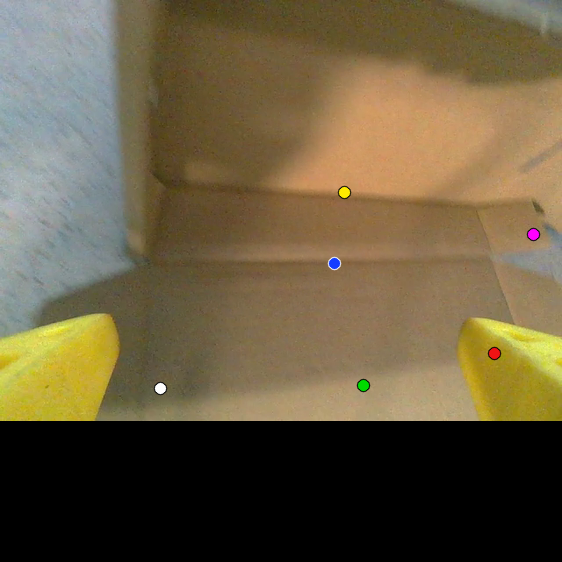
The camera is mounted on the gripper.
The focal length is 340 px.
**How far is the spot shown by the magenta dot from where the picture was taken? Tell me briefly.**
Somewhere near 12.5 inches.

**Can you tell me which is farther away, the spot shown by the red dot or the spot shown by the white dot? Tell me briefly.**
The spot shown by the white dot is further.

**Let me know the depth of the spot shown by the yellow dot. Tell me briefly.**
I'd estimate 10.0 inches.

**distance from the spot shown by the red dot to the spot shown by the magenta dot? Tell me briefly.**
12.0 inches

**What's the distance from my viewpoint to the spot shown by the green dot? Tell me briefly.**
The depth is 8.0 inches.

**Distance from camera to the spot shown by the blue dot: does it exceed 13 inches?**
no

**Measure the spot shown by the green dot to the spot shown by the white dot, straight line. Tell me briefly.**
It's about 4.6 inches.

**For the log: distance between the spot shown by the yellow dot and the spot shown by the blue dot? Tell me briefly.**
roughly 2.1 inches

